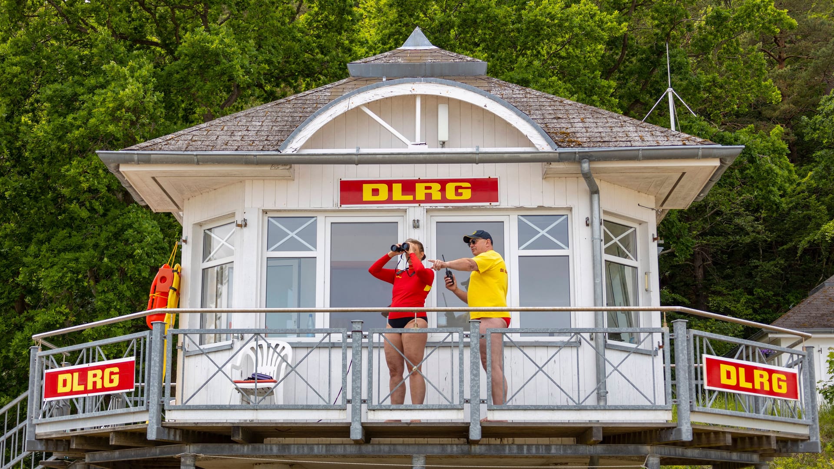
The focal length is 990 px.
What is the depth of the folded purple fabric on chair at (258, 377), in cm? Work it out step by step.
Opposite edges: (247, 377), (273, 379)
Real span: about 29.3 cm
Apparent span = sqrt((273 - 247)^2 + (379 - 377)^2) = 26 px
Distance from the camera = focal length * real span / apparent span = 990 * 29.3 / 26 = 1115.7 cm
